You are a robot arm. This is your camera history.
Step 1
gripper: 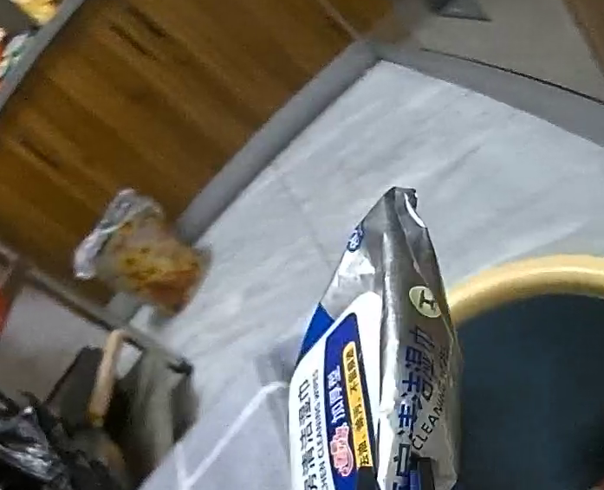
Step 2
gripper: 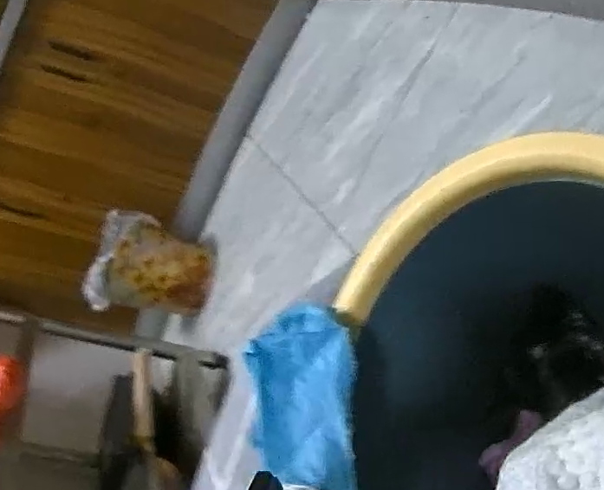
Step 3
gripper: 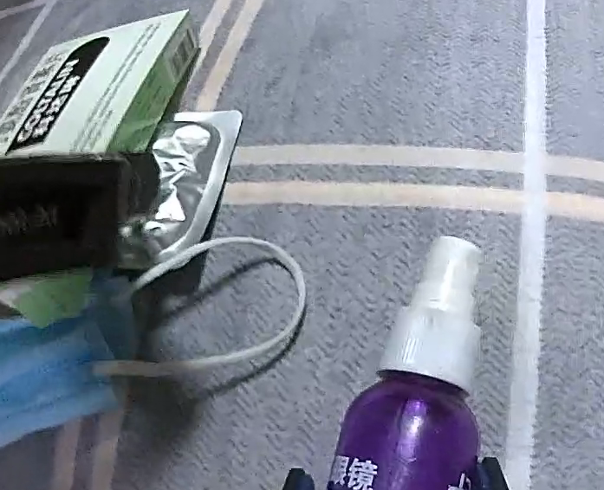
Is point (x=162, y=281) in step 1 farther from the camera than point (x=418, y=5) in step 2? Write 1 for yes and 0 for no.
1
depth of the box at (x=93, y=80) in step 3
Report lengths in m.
0.17 meters
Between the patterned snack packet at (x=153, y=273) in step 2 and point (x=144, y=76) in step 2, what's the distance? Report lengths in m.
0.54 meters
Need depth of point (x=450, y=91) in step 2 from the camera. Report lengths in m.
0.74 meters
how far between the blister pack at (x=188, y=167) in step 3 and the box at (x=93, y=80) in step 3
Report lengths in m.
0.05 meters
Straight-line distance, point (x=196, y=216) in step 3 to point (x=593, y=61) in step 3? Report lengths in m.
0.15 meters
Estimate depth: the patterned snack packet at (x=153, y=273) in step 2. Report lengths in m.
1.32 meters
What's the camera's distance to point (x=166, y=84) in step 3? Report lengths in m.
0.18 meters
